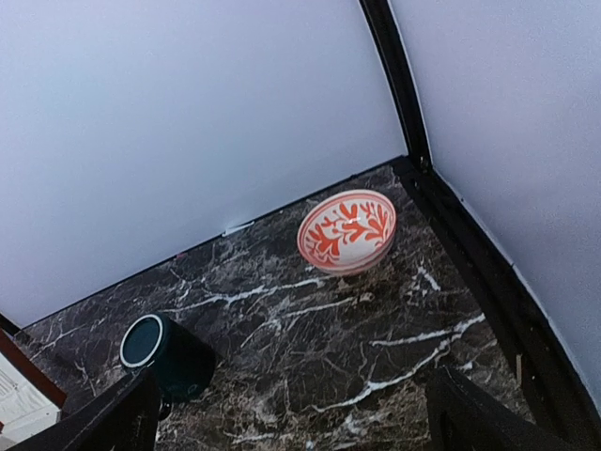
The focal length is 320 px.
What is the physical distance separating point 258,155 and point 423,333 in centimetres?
35.2

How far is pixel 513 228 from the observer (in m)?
0.296

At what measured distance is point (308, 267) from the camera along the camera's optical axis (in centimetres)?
41.0

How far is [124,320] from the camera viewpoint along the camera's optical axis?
497 mm

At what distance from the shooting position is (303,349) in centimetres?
32.7

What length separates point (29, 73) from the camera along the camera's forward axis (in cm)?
35.1

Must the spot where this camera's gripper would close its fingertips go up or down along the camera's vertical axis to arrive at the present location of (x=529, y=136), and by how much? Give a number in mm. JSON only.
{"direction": "up", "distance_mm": 125}

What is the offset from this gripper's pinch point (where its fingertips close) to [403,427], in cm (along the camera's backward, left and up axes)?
(-13.2, -9.4, -11.8)

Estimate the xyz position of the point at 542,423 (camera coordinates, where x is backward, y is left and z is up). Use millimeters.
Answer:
(-170, -202, -158)

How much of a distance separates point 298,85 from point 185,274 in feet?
1.151

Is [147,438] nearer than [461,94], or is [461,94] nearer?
[147,438]

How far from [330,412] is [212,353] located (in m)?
0.168

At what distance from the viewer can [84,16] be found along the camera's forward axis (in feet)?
1.062

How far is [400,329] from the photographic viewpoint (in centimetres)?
29.6

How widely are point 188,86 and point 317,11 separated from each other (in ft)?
0.691

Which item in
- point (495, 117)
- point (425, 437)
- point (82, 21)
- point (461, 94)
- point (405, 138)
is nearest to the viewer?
point (425, 437)

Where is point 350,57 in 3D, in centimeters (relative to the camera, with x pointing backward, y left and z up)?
(-41.4, -8.5, 24.2)

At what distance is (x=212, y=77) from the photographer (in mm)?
413

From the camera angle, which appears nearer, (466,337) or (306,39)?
(466,337)

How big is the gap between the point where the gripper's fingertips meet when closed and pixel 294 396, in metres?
0.230

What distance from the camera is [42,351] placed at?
1.805 ft

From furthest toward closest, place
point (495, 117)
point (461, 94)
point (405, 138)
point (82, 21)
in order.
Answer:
point (405, 138) → point (82, 21) → point (461, 94) → point (495, 117)

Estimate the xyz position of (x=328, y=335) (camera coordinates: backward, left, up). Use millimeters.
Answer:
(-327, -39, -116)

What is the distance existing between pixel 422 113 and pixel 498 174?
192 millimetres

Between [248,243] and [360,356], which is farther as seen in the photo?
[248,243]

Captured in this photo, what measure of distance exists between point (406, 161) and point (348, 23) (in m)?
0.236

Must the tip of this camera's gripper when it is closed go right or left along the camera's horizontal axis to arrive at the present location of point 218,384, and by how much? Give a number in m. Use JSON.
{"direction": "left", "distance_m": 0.085}
